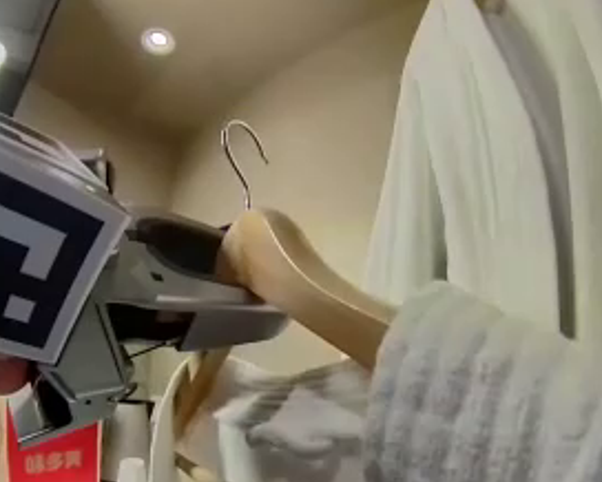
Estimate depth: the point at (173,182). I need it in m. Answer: approximately 1.221 m
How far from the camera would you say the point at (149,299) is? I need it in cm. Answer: approximately 13.0 cm
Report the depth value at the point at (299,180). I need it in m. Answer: approximately 0.766 m
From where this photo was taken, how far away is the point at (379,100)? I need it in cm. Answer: approximately 69.4 cm
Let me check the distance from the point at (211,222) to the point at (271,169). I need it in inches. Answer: approximately 9.4 in
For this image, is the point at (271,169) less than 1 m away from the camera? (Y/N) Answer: Y
